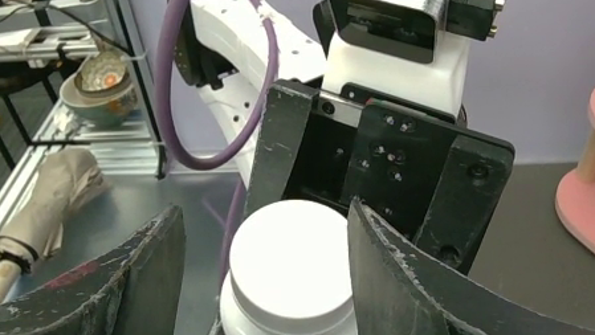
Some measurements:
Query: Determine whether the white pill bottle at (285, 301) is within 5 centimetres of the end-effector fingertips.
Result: Yes
